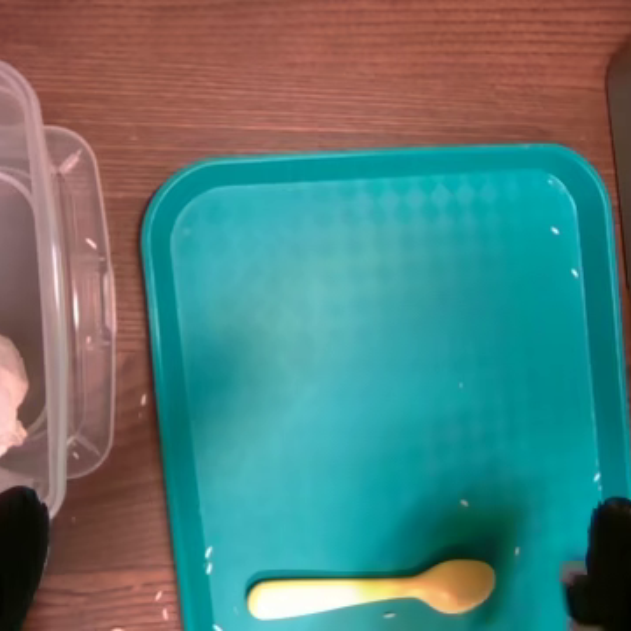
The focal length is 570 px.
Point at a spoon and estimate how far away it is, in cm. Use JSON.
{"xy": [454, 584], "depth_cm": 36.5}
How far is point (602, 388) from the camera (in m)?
0.391
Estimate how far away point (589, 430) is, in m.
0.393
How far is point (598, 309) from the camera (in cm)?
38.9
